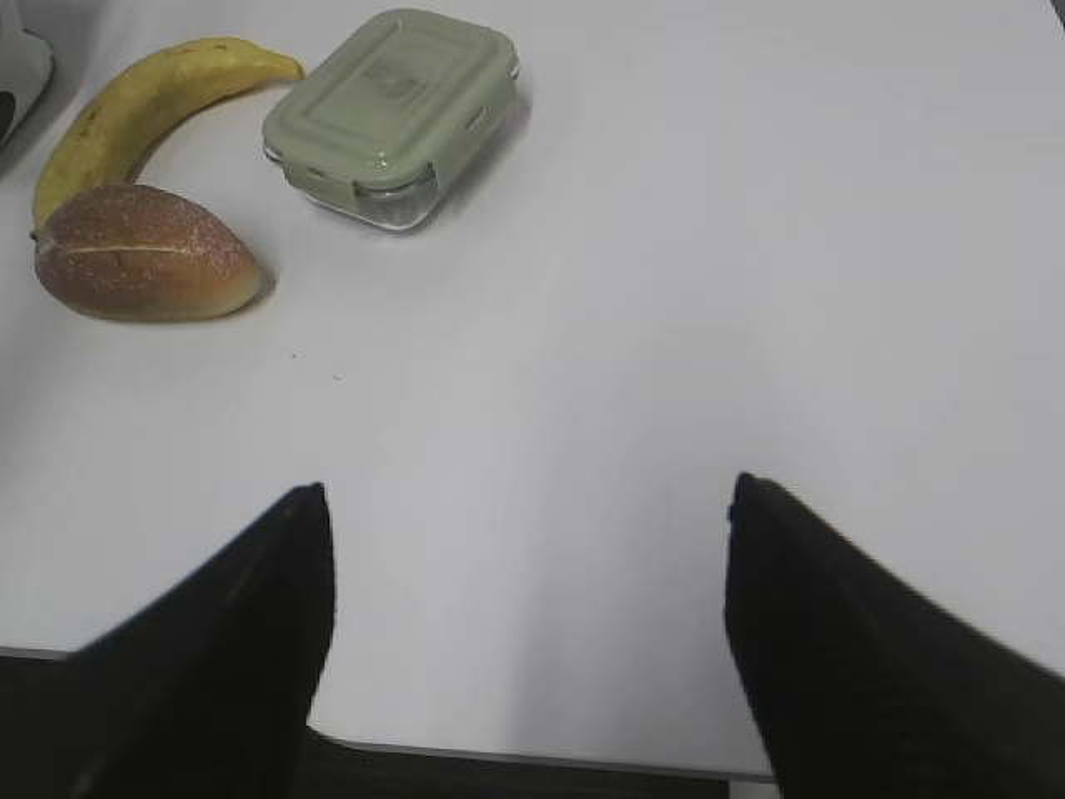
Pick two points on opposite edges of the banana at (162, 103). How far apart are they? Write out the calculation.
True size ≈ 15.7 cm
Edges: (38, 179), (258, 45)
Apparent size = sqrt((258 - 38)^2 + (179 - 45)^2) = 258 px
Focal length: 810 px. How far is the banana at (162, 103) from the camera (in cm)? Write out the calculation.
Distance from the camera = focal length * true size / apparent size = 810 * 15.7 / 258 = 49.3 cm
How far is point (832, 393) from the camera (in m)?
0.391
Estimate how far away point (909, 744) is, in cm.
6.9
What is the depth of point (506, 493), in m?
0.369
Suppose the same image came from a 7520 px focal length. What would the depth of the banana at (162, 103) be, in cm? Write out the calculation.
Distance from the camera = focal length * true size / apparent size = 7520 * 15.7 / 258 = 457.6 cm
